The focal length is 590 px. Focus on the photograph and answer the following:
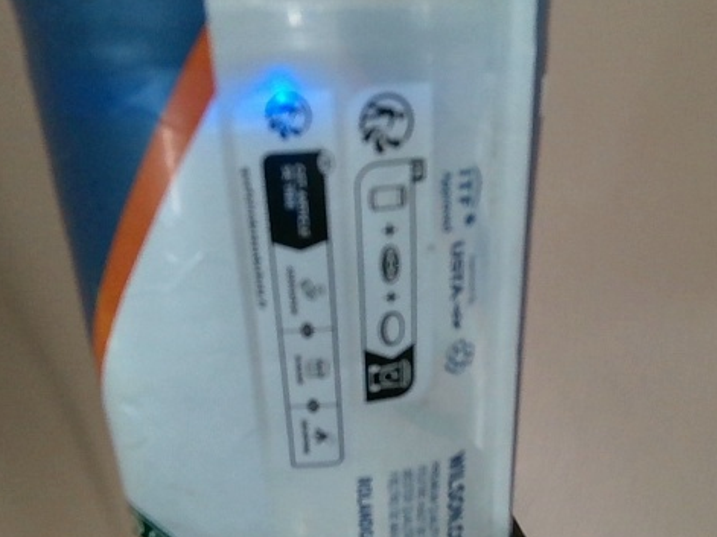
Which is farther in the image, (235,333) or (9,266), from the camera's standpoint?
(9,266)

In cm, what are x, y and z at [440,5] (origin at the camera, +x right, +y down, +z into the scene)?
(1.0, -3.3, 7.5)

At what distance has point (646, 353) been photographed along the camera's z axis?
0.867ft

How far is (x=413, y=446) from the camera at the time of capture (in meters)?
0.087

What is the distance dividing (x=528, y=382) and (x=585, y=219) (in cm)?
8.0

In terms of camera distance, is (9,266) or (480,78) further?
(9,266)

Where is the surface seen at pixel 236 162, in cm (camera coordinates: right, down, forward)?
(-1.5, -1.3, 7.4)

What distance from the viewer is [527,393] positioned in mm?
266

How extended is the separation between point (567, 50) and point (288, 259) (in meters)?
0.247

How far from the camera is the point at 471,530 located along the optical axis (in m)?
0.096

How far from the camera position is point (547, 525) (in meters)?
0.261

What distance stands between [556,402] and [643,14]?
18.7 centimetres

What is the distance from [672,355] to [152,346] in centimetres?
25.3

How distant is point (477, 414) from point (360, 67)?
0.083 metres

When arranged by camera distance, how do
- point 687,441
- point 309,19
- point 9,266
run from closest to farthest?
point 309,19 < point 687,441 < point 9,266

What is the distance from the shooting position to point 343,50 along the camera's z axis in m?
0.072

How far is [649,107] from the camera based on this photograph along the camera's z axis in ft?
0.892

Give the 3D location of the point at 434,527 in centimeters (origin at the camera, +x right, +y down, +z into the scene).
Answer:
(1.2, 4.1, 9.1)

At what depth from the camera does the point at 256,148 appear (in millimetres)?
74

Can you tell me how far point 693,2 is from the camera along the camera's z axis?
10.77 inches

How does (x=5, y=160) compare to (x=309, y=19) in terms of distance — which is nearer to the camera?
(x=309, y=19)

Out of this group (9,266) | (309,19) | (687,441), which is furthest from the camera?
(9,266)

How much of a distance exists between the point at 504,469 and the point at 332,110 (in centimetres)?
10.5
